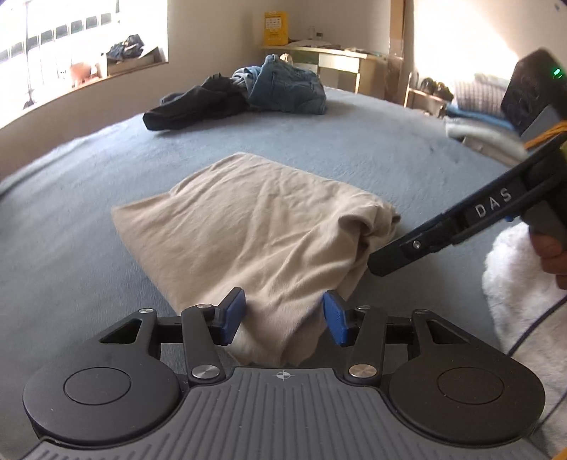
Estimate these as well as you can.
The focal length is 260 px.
> The grey bed cover at column 337, row 141 — depth?
~51.7 centimeters
> Determine the distance from the grey bed cover at column 337, row 141 to the beige garment at column 255, row 226.
~35.1 centimeters
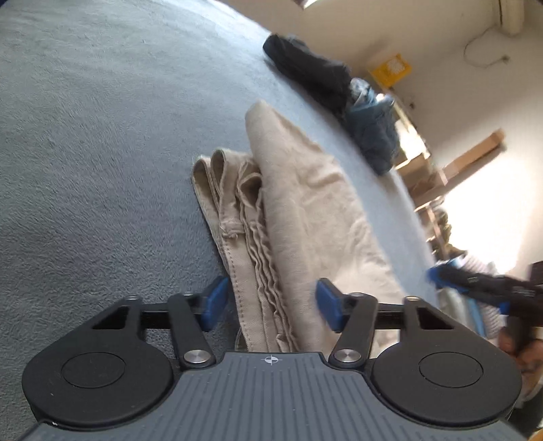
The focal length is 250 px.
> The bed at column 102, row 135 — depth?
~14.6 centimeters
> Determine the distance from the bed at column 102, row 135 to point column 96, row 68.
~8.7 centimeters
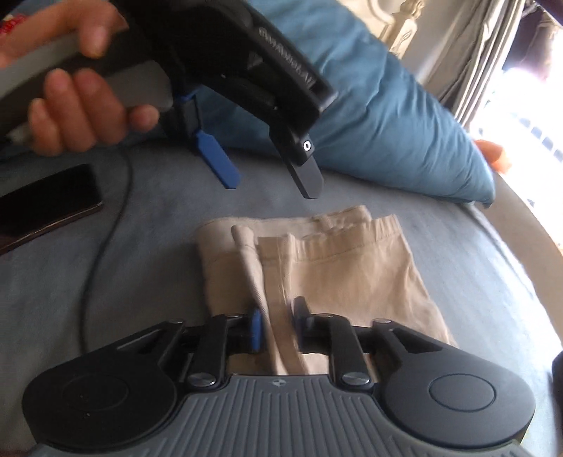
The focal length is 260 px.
> The blue pillow at column 398, row 116 — depth?
~33.9 centimeters
> Determine the distance from point column 315, row 158 to the blue pillow at column 398, row 116.
~15.8 centimeters
